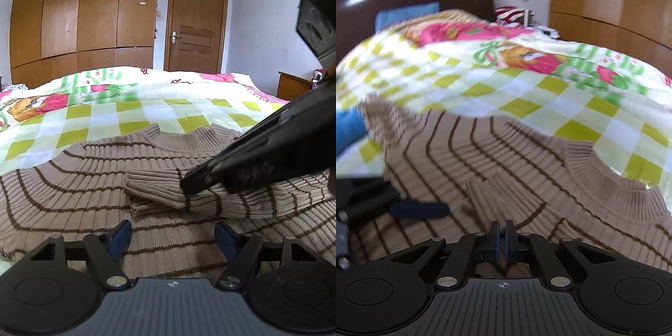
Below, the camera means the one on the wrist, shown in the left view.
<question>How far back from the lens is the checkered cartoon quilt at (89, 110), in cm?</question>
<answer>Around 38 cm.</answer>
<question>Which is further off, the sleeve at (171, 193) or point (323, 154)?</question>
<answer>The sleeve at (171, 193).</answer>
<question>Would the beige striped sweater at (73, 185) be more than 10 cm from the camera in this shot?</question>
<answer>Yes.</answer>
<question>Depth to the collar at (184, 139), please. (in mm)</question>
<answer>Around 304 mm.</answer>
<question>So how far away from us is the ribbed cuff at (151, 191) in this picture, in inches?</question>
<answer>Around 7 in.</answer>
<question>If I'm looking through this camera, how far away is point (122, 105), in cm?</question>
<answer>Around 40 cm.</answer>
